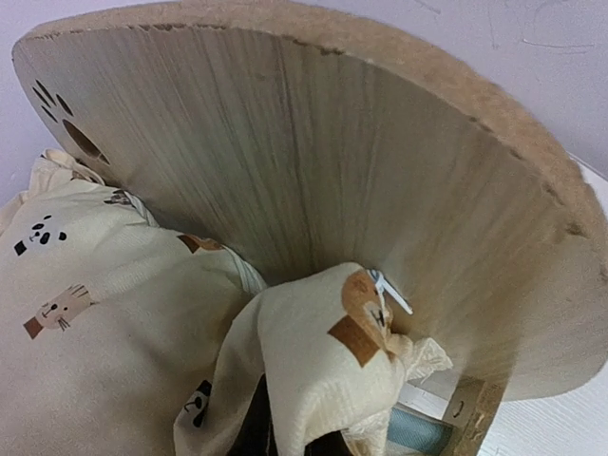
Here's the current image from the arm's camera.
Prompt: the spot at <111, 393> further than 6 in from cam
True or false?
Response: false

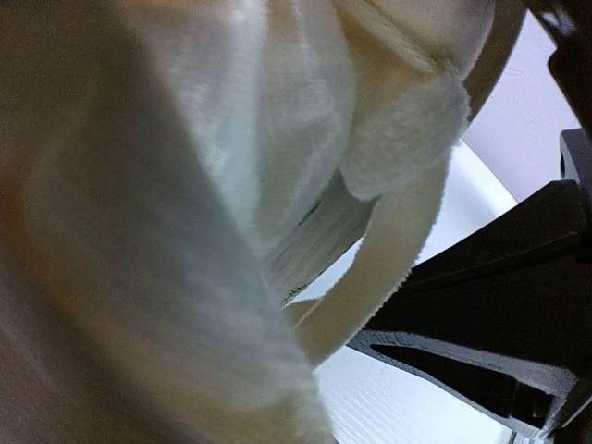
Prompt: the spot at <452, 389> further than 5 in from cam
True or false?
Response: false

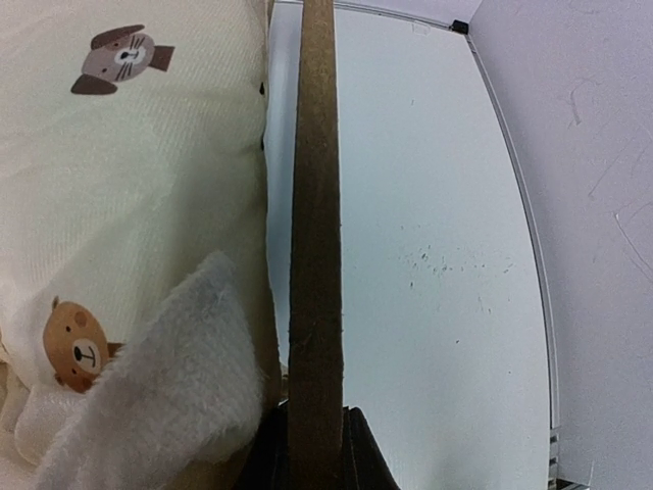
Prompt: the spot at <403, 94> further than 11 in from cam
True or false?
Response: true

